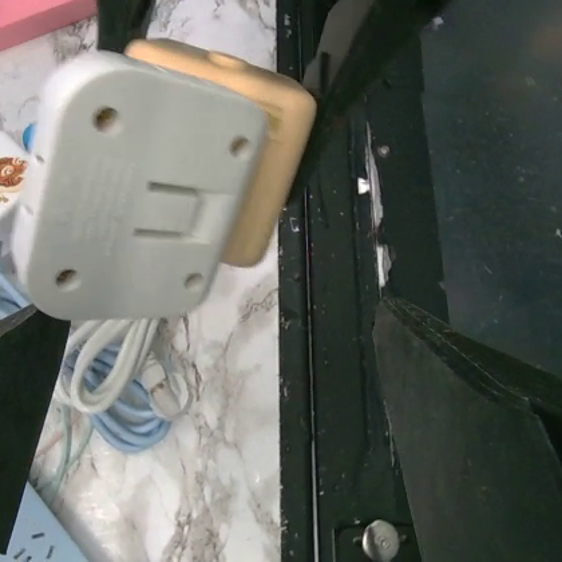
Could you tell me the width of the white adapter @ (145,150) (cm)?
5.4 centimetres

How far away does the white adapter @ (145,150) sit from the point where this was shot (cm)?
11.8 centimetres

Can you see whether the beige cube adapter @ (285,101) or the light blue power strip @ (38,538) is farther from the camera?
the light blue power strip

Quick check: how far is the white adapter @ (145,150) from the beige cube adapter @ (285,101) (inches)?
1.9 inches

